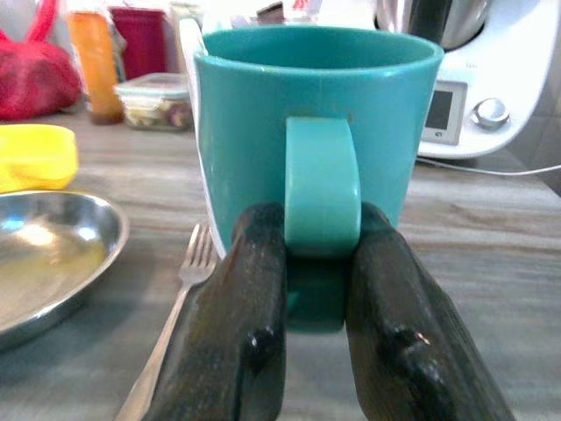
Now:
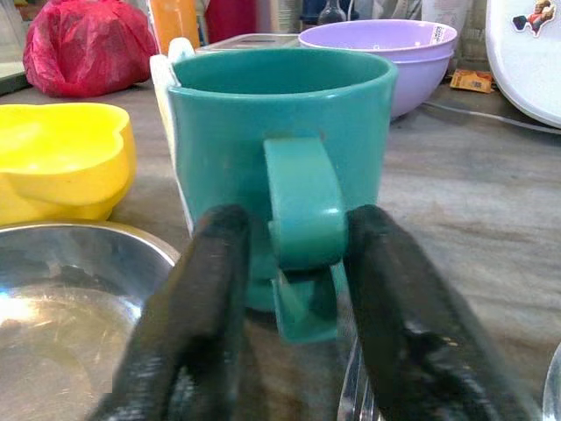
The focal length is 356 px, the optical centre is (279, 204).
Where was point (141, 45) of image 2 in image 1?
[66, 78]
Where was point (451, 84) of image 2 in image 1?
hidden
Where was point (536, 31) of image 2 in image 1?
hidden
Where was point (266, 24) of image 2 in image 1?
[173, 65]
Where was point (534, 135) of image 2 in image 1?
hidden
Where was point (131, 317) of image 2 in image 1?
[88, 235]
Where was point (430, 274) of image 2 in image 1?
on the gripper
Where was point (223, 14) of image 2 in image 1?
[136, 55]
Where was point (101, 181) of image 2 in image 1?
[65, 167]
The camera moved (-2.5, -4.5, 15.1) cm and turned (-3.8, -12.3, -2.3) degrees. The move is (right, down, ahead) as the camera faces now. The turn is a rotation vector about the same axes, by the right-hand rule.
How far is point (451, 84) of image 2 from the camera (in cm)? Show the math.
Same point in image 1: hidden, so can't triangulate
Depth ≈ 41.5 cm
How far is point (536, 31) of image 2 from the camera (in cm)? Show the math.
Same point in image 1: hidden, so can't triangulate
Depth ≈ 27.1 cm
